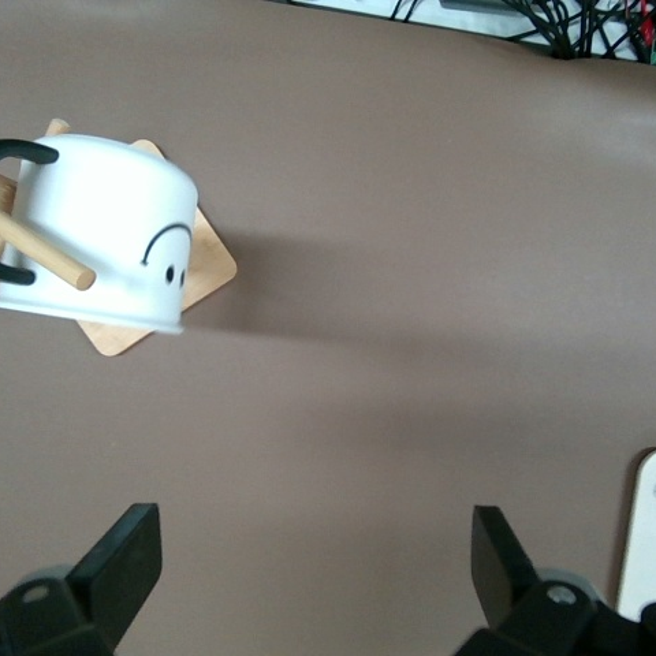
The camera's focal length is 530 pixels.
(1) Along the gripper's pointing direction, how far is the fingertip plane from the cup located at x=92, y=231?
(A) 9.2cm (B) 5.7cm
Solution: (A) 9.2cm
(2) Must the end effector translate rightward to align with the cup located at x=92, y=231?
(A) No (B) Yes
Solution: (A) No
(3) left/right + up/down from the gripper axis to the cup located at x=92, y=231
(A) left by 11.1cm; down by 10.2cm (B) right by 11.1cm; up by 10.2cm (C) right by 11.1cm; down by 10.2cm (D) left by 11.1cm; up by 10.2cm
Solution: (D) left by 11.1cm; up by 10.2cm
